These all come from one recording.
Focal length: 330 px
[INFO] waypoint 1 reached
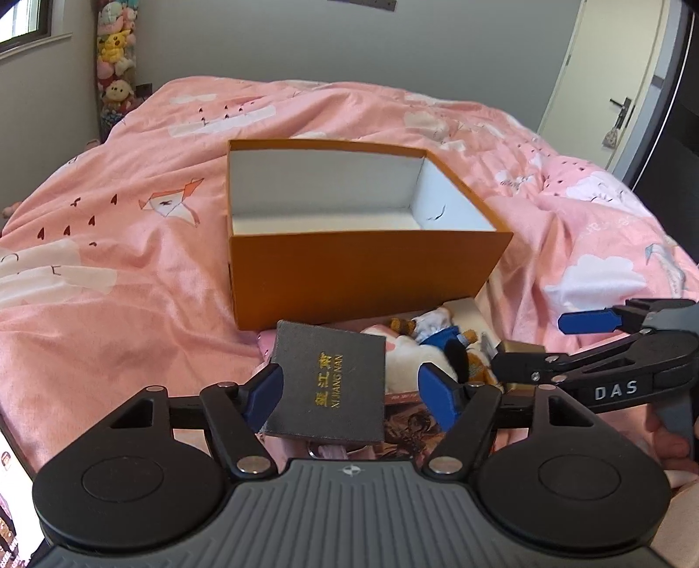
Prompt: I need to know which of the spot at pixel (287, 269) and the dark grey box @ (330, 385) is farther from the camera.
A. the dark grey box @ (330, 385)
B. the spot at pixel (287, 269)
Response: B

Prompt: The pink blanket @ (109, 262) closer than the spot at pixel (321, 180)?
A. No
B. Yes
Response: B

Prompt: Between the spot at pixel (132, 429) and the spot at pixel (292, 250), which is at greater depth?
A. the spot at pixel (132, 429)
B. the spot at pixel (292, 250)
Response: B

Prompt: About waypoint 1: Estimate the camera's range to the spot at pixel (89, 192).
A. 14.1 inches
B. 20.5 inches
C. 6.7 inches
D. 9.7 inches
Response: A

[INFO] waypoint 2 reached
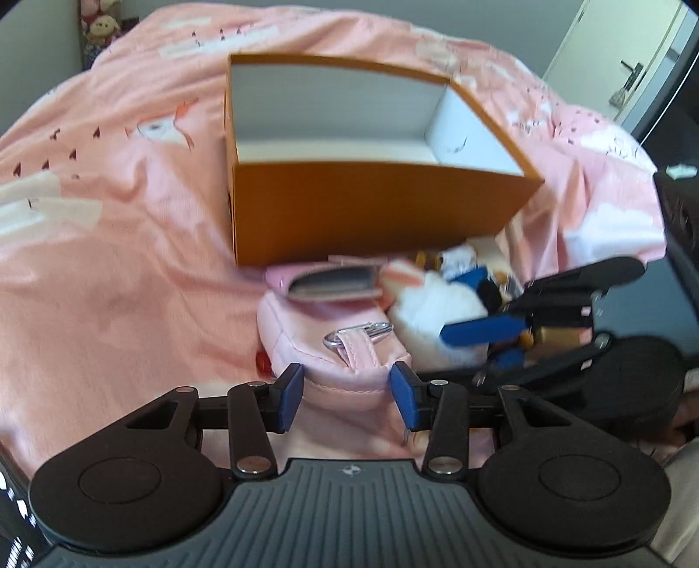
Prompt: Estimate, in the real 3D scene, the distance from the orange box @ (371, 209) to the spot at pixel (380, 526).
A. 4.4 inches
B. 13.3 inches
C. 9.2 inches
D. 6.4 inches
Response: C

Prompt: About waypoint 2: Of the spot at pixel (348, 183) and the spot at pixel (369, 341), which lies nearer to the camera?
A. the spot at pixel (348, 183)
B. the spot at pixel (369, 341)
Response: B

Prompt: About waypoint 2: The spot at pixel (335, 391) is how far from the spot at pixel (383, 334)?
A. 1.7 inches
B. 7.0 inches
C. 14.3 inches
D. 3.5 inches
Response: A

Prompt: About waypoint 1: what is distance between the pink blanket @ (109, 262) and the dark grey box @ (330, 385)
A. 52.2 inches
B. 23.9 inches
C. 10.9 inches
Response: C

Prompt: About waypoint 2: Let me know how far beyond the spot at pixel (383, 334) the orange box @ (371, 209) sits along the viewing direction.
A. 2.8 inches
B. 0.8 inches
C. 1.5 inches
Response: A

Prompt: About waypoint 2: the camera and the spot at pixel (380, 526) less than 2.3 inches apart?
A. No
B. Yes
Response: B

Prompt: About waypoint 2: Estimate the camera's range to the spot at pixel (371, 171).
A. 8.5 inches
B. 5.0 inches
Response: A

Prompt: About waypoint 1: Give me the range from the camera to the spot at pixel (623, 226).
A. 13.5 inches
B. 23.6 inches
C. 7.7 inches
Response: A

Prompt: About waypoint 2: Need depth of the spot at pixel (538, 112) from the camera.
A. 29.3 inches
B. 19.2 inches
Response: A

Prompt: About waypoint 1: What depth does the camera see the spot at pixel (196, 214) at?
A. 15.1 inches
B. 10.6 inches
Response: A

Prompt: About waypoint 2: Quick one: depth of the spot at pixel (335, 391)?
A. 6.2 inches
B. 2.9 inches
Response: A

